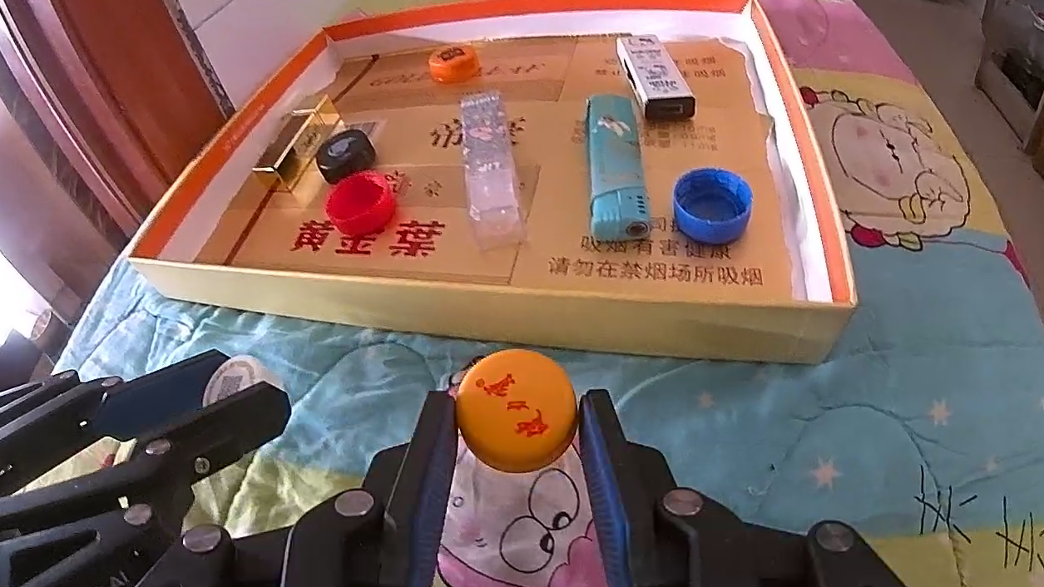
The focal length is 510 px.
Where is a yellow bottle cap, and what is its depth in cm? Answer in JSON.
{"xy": [514, 403], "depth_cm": 11.8}
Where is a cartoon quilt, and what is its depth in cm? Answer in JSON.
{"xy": [930, 433], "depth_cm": 12.0}
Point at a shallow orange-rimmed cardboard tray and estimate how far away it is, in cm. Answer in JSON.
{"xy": [232, 242], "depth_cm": 23.9}
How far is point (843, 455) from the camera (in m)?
0.125
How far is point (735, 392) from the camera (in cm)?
14.6
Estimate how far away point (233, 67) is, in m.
0.359
